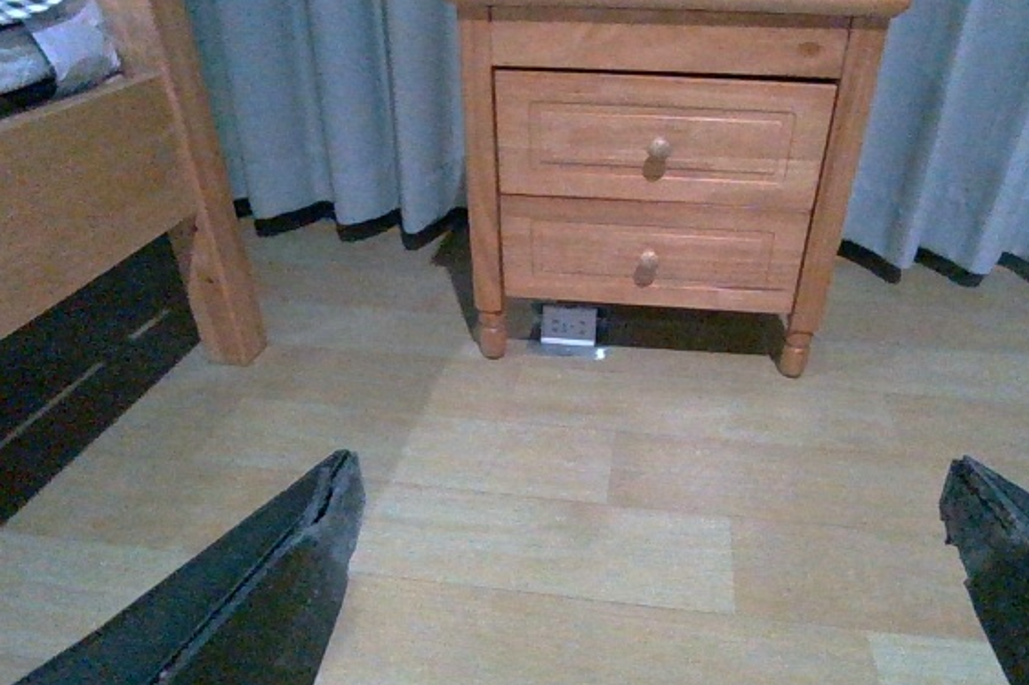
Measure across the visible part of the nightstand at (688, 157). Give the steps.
Physical span ≈ 43.5 cm
Edges: (466, 144), (855, 168)
Span in the image = √((855 − 466)² + (168 − 144)²) = 390 px
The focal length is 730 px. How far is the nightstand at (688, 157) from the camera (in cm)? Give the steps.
Depth = focal length × physical span / span in the image = 730 × 43.5 / 390 = 81.4 cm
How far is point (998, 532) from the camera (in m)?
0.088
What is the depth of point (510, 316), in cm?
112.4
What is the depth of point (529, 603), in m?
0.682
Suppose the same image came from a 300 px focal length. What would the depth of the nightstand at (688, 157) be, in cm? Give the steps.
Depth = focal length × physical span / span in the image = 300 × 43.5 / 390 = 33.5 cm
